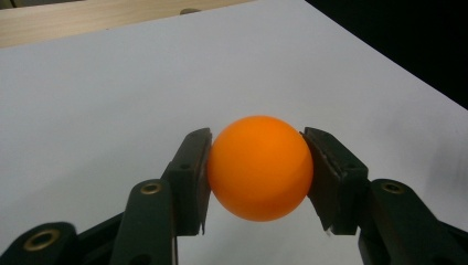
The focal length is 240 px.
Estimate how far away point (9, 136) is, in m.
0.185
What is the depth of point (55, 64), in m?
0.236
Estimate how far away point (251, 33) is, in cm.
36.8
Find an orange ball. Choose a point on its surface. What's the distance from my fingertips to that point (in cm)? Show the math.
Where the fingertips would meet: pixel (254, 148), depth ≈ 11.4 cm
Orange ball: pixel (261, 165), depth ≈ 6.7 cm
Forward = object depth - fingertip depth = 6.7 - 11.4 = -4.7 cm
Right of the fingertips ≈ -0.2 cm
Down from the fingertips ≈ 0.2 cm
Distance = sqrt(forward^2 + right^2 + down^2) = sqrt((-4.7)^2 + (-0.2)^2 + 0.2^2) = 4.7 cm
